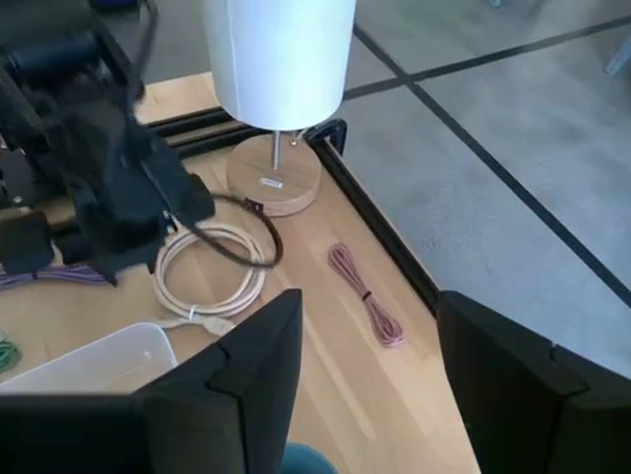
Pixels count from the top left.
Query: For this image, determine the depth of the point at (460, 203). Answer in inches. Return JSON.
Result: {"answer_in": 72.0}
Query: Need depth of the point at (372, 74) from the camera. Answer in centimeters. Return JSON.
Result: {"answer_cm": 231.0}
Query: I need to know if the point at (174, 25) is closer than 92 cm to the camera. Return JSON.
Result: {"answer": false}
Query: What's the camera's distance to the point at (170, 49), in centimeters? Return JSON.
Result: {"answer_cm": 217.3}
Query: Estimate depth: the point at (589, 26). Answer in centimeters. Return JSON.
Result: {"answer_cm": 293.0}
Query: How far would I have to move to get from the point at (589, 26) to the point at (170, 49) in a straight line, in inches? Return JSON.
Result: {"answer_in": 112.0}
